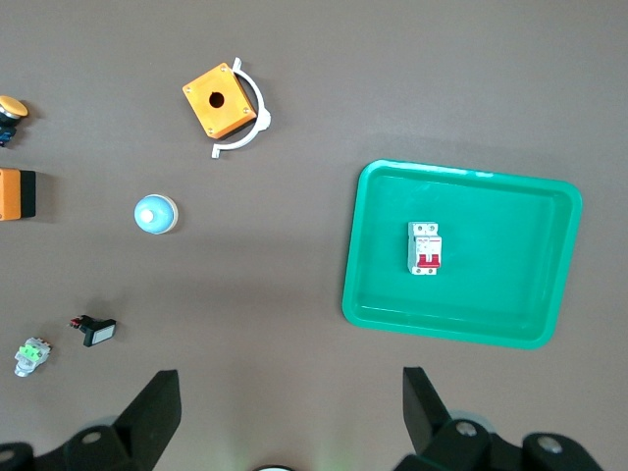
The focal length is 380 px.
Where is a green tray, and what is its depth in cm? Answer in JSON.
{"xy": [392, 294], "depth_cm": 61.7}
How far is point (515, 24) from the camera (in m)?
0.55
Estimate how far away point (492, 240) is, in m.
0.59
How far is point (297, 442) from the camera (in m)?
0.67
